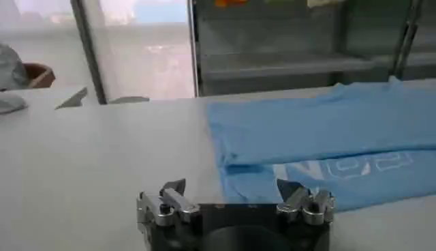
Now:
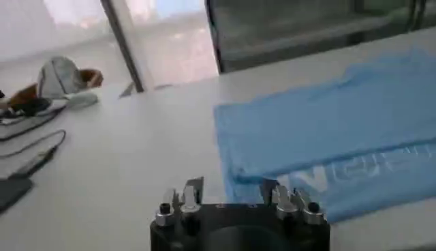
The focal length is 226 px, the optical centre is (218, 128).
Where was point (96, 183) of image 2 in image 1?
out of view
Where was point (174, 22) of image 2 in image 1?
[152, 29]
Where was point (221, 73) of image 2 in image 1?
[198, 93]
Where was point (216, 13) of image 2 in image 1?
[200, 29]
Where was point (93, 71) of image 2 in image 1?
[42, 67]
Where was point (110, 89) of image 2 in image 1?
[51, 95]
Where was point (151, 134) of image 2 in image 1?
[84, 181]
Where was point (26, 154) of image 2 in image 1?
out of view
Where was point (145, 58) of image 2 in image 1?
[113, 63]
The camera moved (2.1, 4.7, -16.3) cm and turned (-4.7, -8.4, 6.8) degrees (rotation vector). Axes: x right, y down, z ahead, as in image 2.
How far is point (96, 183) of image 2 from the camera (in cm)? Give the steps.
In image 1: out of view, so can't triangulate
Depth by eye: about 37.2 cm
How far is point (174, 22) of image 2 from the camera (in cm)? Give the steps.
In image 1: (152, 29)
Lens distortion: small
Without the rotation = (152, 29) rotated by (4.7, 8.4, -6.8) degrees = (173, 17)
Shift in y = 17 - 22 = -5 px, too small to triangulate
Depth by eye: about 162.5 cm
